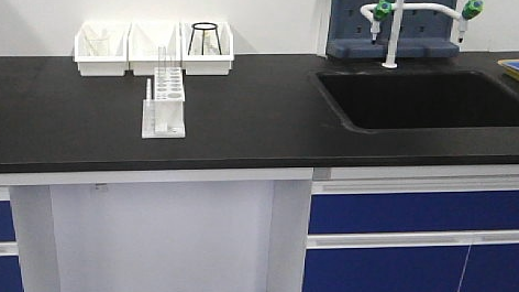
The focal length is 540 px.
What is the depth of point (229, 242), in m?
1.677
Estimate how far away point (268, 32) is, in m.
1.765
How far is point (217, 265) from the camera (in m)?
1.713
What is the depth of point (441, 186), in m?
1.234
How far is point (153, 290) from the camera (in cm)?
174.6
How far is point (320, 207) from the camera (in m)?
1.225
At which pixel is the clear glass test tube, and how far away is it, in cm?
(165, 51), 178.4 cm
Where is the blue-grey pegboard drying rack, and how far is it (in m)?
(364, 7), 1.700 m
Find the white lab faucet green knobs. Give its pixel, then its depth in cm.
(374, 12), 144.5 cm
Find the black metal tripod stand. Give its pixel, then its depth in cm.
(202, 26), 174.4 cm
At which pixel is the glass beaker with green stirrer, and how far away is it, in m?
(92, 46), 1.722 m
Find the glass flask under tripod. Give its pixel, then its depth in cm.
(211, 49), 170.2 cm
